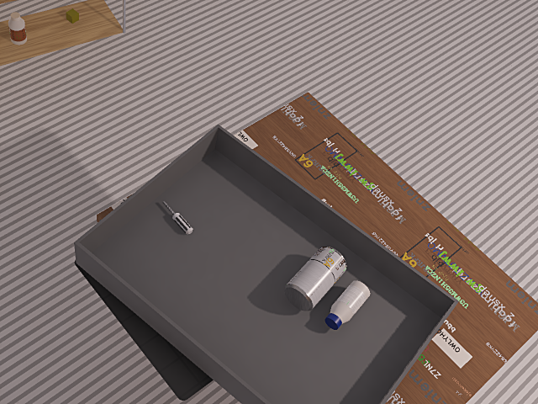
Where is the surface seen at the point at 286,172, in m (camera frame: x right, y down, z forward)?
(0.037, -0.064, 1.593)

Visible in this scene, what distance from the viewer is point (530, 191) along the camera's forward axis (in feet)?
8.279

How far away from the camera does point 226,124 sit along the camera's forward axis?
2.472m

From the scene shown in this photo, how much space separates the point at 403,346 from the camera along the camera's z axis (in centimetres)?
139.8

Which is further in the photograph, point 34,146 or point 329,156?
point 34,146

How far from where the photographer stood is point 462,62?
9.318ft

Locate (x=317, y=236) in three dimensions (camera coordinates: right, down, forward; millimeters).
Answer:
(99, 71, 1507)

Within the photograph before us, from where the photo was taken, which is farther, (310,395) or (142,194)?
(142,194)

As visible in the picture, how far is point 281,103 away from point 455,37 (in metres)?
0.838

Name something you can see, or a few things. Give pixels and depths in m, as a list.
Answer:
- screwdriver [180,220]: 1.456 m

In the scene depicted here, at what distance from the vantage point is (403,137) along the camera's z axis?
256.8 centimetres

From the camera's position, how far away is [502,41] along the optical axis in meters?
2.950

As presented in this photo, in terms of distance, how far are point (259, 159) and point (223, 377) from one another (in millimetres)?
463

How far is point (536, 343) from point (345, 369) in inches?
41.99

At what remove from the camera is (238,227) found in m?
1.489

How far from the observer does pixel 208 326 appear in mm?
1356

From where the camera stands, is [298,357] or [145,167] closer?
[298,357]

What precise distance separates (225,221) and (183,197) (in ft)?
0.333
